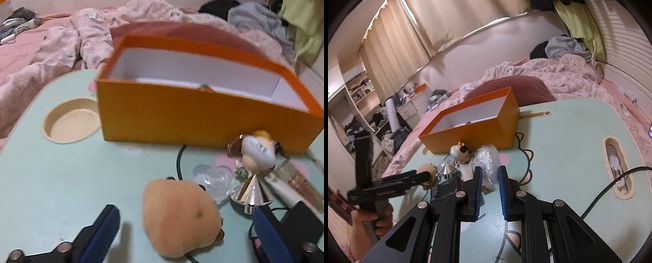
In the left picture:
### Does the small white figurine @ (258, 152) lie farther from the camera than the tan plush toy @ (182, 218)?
Yes.

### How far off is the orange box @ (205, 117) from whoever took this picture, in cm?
Roughly 16.1 centimetres from the viewpoint.

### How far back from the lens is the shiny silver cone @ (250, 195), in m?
Roughly 0.131 metres from the viewpoint.

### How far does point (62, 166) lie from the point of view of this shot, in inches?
That's 6.2 inches.

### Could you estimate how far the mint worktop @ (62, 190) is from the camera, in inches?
About 5.5 inches from the camera.

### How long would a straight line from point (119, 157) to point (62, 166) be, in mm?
It's about 56 millimetres.

